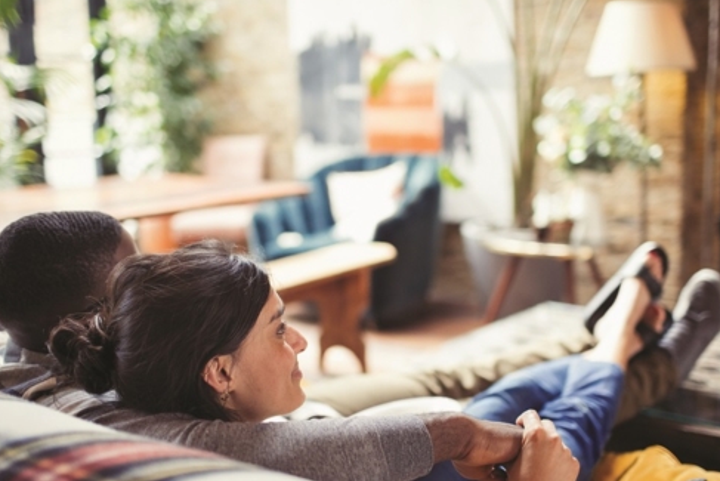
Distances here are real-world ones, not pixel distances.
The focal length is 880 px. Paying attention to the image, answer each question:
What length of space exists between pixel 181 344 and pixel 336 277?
2.62 meters

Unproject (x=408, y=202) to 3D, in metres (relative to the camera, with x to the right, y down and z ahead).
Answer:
(0.27, -0.21, 4.80)

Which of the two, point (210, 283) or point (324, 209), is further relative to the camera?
point (324, 209)

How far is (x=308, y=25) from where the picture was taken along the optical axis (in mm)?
5802

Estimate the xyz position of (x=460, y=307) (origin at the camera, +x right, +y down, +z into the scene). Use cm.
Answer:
(61, 40, 530)

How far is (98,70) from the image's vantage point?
6421mm

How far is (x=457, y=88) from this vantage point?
5197 mm

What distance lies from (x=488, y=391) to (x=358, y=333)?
6.59ft

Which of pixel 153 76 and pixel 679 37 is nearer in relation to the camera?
pixel 679 37

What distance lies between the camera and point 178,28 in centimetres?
609

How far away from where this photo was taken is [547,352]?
238 cm

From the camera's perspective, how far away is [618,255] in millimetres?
4586

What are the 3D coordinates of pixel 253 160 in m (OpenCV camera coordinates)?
(-0.73, -0.54, 6.03)

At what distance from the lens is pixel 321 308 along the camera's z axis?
3.88 meters

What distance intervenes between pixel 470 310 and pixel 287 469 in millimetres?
4193

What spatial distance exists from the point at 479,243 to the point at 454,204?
901 millimetres

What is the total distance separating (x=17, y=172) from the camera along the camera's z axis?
4666 millimetres

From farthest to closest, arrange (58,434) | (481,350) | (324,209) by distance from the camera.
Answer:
1. (324,209)
2. (481,350)
3. (58,434)

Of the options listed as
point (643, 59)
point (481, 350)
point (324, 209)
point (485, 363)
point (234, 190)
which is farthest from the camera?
point (324, 209)

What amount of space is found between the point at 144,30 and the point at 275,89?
1.16 m

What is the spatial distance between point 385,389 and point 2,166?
3.06 metres

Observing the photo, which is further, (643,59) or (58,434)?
(643,59)

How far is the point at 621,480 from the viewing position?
170cm
